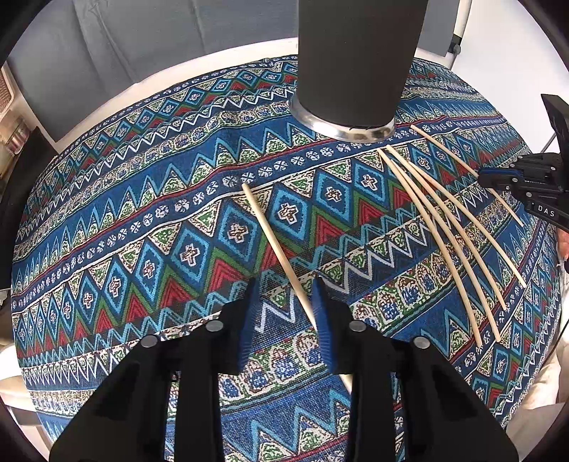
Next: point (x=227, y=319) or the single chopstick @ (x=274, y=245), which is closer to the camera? point (x=227, y=319)
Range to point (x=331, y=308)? 3.5 inches
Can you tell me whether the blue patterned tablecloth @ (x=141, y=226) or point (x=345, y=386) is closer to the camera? point (x=345, y=386)
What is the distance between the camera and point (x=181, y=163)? 7.0 inches
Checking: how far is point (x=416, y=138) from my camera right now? 7.6 inches
